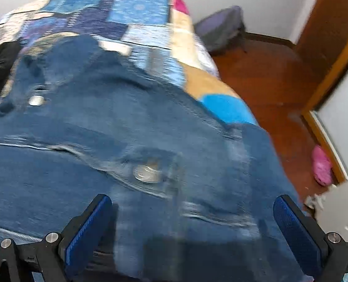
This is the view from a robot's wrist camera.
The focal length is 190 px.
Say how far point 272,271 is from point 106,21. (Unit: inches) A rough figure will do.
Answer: About 26 in apart.
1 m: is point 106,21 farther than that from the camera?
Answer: no
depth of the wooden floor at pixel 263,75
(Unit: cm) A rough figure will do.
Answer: Its depth is about 123 cm.
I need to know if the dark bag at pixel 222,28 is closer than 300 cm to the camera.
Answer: yes
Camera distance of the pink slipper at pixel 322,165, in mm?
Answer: Somewhere near 785 mm.
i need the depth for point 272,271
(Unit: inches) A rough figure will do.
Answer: Depth: 4 in.
